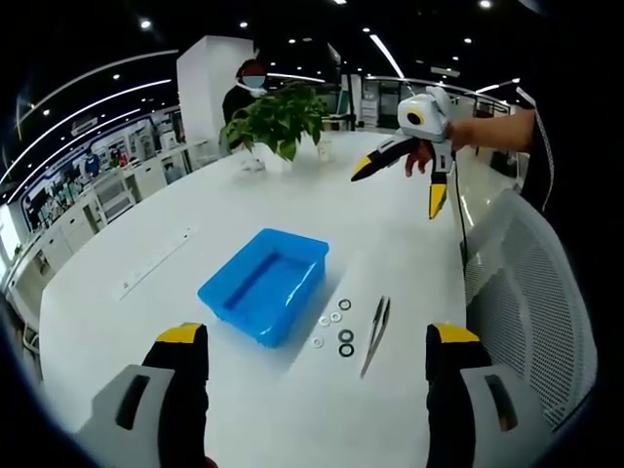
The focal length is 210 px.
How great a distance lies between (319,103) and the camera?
0.624 meters

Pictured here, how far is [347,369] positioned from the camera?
0.197 meters

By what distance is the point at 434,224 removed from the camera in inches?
16.46

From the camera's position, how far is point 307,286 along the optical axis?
0.884ft

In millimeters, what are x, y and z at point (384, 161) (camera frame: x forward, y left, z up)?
(306, -111, 119)

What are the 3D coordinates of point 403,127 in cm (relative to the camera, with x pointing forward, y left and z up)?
(27.2, -13.7, 16.9)

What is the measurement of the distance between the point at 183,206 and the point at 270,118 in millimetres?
404

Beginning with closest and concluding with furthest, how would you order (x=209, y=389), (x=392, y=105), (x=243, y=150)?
(x=209, y=389) → (x=243, y=150) → (x=392, y=105)

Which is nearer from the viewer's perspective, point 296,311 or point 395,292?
point 296,311

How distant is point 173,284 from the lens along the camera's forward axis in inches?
12.11

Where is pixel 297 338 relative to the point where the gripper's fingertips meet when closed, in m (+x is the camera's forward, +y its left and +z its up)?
(0.119, 0.026, -0.072)

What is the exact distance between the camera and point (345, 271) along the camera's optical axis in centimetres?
32.7

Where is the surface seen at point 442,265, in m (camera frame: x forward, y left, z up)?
(0.314, -0.223, -0.055)

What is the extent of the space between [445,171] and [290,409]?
0.378 meters

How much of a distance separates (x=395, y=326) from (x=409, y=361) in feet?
0.177

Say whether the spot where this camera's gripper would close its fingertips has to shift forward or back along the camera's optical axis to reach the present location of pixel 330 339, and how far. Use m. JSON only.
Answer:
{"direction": "forward", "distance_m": 0.116}

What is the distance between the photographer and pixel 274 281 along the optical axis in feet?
1.029

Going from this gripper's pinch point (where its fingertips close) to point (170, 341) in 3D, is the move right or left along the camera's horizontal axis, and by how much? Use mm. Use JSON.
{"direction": "left", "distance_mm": 76}

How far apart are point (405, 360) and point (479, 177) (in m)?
3.906

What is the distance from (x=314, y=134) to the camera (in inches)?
25.72

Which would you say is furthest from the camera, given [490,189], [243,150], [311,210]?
[490,189]

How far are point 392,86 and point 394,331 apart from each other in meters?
6.818

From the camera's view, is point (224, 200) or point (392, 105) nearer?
point (224, 200)

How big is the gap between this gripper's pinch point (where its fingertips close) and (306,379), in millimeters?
127

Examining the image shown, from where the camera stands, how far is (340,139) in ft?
4.263

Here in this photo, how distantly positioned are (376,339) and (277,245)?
22.0cm

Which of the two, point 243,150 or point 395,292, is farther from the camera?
point 243,150
